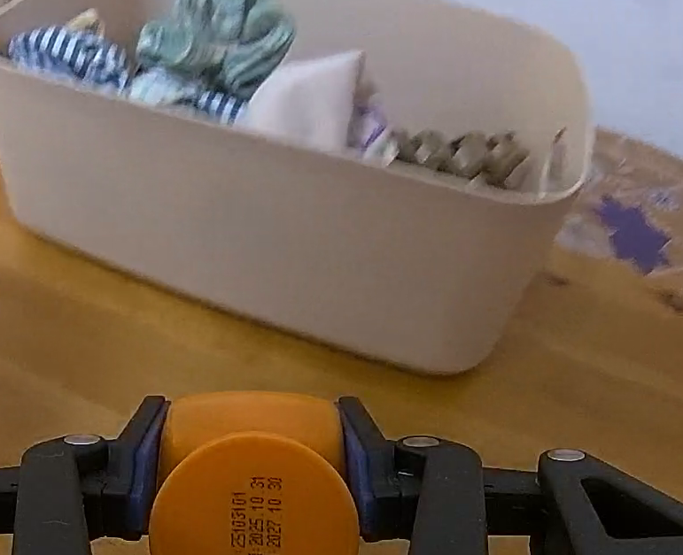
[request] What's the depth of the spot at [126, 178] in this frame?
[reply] Roughly 26.6 cm from the viewpoint.
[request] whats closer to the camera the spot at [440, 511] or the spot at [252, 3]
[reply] The spot at [440, 511], it seems.
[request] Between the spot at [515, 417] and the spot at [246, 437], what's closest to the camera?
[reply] That would be the spot at [246, 437].
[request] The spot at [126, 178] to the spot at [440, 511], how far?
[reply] ~22.6 cm
